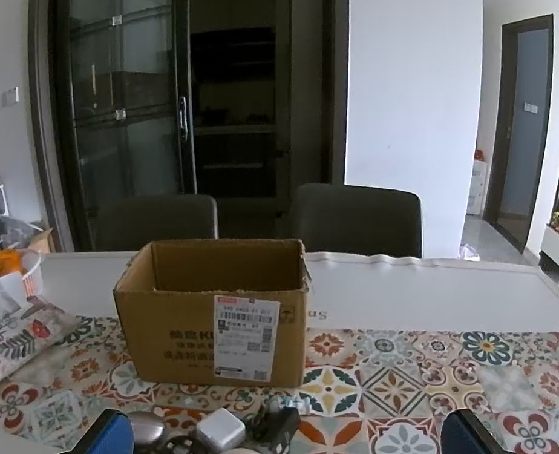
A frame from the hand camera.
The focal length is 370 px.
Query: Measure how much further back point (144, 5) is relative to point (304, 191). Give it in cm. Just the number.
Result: 48
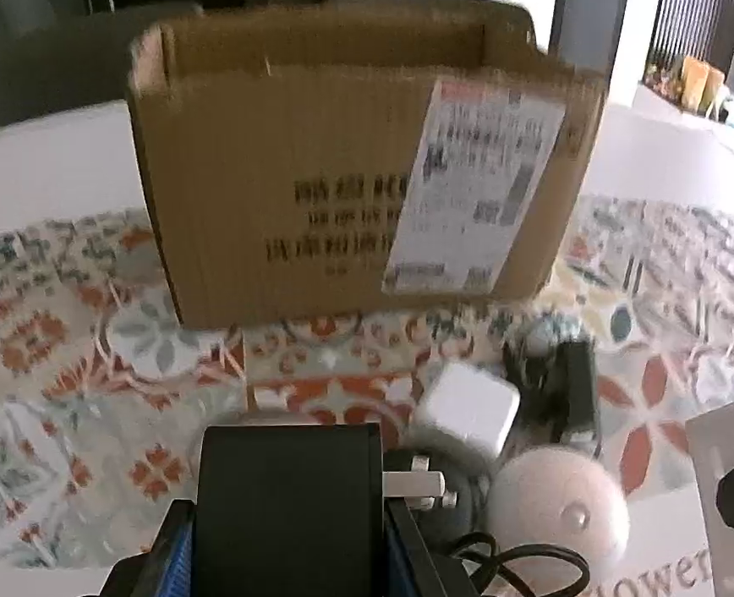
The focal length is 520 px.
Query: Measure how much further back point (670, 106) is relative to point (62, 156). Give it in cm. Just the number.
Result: 172
